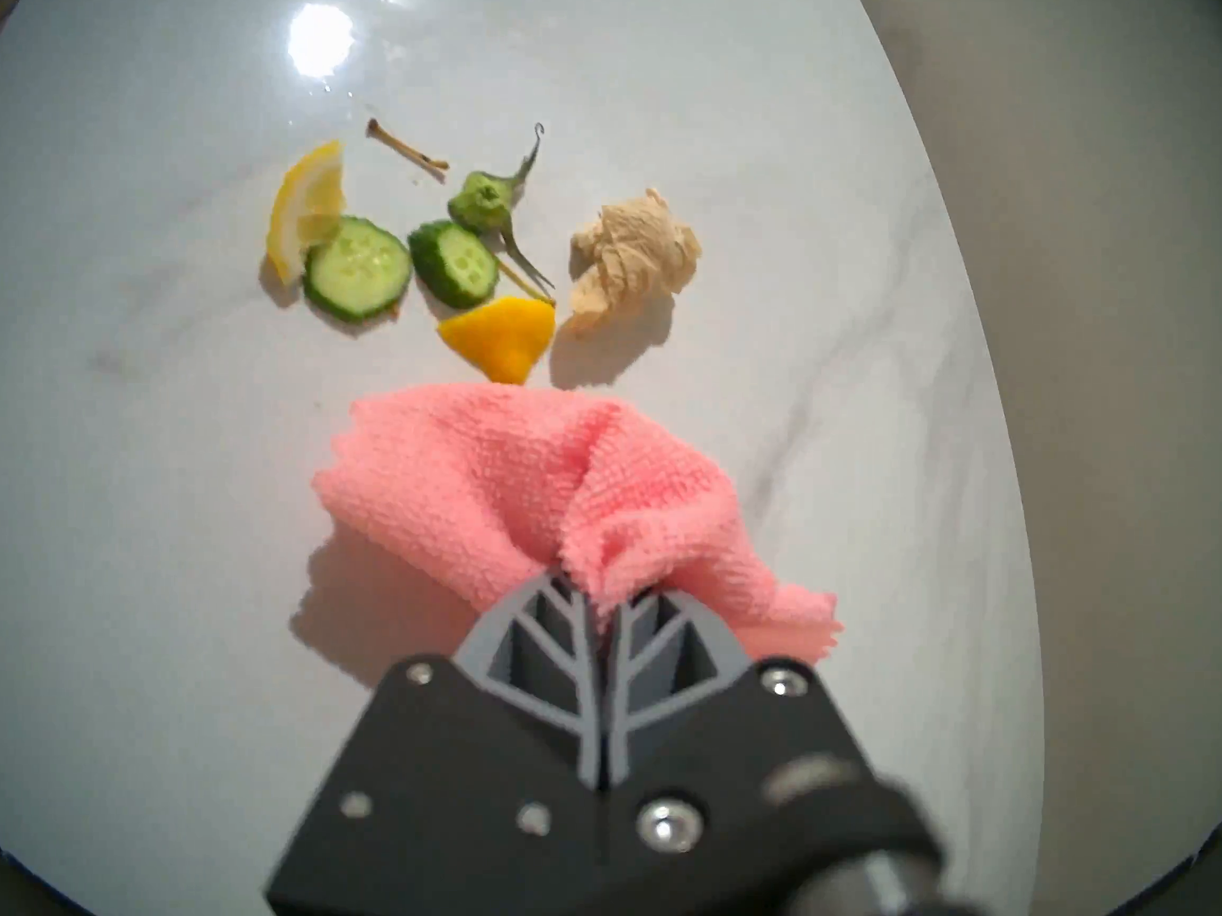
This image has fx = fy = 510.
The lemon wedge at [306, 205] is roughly 1.7 centimeters across.
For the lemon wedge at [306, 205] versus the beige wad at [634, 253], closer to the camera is the lemon wedge.
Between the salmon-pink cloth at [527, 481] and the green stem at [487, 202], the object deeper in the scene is the green stem.
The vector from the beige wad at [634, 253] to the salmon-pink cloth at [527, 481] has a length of 9.5 centimeters.
